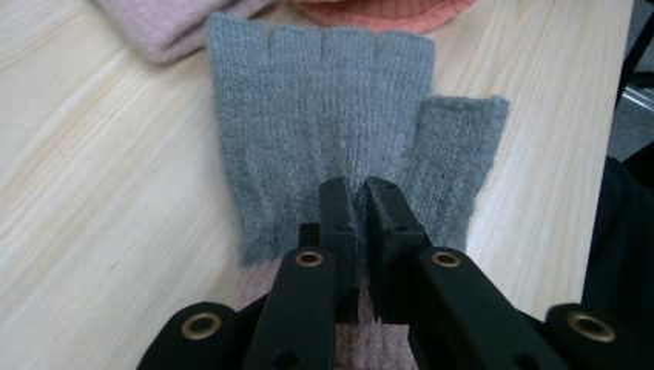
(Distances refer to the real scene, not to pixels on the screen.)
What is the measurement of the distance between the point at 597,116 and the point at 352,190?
16.7cm

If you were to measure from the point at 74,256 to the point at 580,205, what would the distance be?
220 millimetres

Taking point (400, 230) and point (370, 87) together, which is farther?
point (370, 87)

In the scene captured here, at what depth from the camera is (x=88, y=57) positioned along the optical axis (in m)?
0.147

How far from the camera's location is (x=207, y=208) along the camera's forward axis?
13.3 cm

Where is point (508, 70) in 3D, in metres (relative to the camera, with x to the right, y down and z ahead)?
(0.100, -0.064, 0.184)

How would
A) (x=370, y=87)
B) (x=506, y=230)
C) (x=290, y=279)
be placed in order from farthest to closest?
(x=506, y=230) > (x=370, y=87) > (x=290, y=279)

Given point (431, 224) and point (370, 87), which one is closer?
point (431, 224)

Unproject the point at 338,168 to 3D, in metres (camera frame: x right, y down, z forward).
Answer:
(0.004, -0.005, 0.111)

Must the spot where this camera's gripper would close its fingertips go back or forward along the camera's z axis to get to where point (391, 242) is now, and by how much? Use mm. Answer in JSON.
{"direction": "back", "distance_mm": 37}

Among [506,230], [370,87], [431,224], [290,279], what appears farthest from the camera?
[506,230]

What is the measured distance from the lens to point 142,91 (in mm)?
146

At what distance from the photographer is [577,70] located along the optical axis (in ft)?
0.636

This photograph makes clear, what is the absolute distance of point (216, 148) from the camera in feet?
0.467

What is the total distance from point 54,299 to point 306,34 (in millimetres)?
137

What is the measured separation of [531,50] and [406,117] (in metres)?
0.123

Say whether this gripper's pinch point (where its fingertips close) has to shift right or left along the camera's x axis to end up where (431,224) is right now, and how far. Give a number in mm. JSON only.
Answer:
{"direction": "right", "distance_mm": 24}

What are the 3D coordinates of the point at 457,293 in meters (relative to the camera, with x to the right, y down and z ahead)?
(0.024, 0.020, 0.060)

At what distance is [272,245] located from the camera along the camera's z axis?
10.6 cm

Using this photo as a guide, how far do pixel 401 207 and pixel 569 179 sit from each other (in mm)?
130

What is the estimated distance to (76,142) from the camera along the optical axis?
0.134 metres

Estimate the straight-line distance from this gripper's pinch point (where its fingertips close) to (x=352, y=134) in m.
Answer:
0.025

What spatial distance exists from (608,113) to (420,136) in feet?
0.461

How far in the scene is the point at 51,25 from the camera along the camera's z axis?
0.149 m

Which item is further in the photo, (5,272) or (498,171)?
(498,171)

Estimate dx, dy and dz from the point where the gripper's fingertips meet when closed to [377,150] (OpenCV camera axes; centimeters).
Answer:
(0.7, -1.9, 0.1)

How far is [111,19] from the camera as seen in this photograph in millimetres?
155
